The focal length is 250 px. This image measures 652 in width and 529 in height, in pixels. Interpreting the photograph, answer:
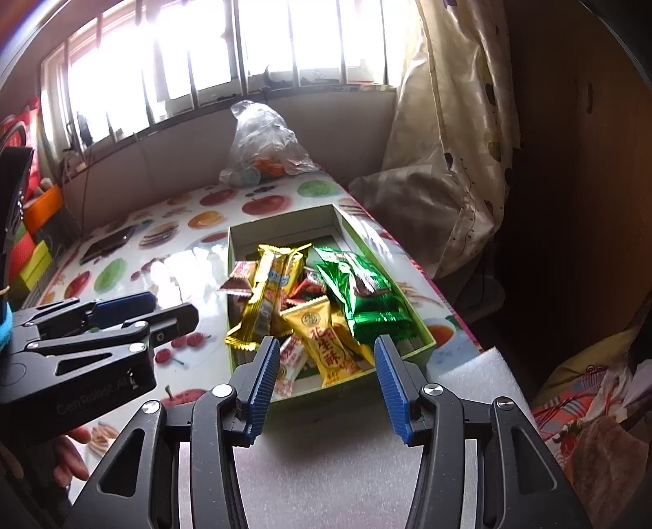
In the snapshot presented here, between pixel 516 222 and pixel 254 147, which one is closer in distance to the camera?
pixel 254 147

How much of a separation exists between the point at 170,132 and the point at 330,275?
2.068ft

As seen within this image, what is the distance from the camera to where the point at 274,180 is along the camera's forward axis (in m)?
0.550

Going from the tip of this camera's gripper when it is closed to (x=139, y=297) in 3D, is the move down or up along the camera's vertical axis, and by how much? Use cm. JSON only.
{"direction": "up", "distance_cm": 2.2}

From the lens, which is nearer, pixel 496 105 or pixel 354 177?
pixel 496 105

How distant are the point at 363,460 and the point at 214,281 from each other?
0.836 ft

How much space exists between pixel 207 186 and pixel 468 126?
26.71 inches

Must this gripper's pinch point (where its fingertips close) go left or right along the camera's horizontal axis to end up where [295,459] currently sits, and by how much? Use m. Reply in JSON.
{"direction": "left", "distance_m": 0.021}

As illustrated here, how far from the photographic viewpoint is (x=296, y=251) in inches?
10.90

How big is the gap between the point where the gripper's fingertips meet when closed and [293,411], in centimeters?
7.3

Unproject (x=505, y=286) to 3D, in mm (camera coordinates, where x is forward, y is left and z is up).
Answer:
(676, -599, -32)

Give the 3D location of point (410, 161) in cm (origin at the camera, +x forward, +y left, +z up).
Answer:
(64.6, -25.0, 33.7)

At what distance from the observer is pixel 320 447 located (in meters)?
0.144

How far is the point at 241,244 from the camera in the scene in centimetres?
32.9

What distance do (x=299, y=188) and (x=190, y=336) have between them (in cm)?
36.4

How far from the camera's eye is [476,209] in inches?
19.75

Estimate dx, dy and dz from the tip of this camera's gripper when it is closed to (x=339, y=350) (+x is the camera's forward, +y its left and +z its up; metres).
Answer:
(0.048, -0.010, -0.017)

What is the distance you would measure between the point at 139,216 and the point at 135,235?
136mm

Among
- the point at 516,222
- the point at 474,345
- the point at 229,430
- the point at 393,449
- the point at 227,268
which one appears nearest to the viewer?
the point at 229,430

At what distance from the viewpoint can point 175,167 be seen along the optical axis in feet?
1.830

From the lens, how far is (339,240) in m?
0.326

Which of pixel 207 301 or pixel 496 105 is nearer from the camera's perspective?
pixel 207 301

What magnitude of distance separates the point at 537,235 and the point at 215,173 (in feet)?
3.101

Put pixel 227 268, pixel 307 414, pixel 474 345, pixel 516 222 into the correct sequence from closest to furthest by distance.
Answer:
1. pixel 307 414
2. pixel 474 345
3. pixel 227 268
4. pixel 516 222

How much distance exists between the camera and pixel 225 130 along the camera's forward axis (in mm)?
547

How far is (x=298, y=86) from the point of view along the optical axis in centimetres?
53.7

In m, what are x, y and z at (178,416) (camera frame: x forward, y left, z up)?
(0.064, 0.049, -0.047)
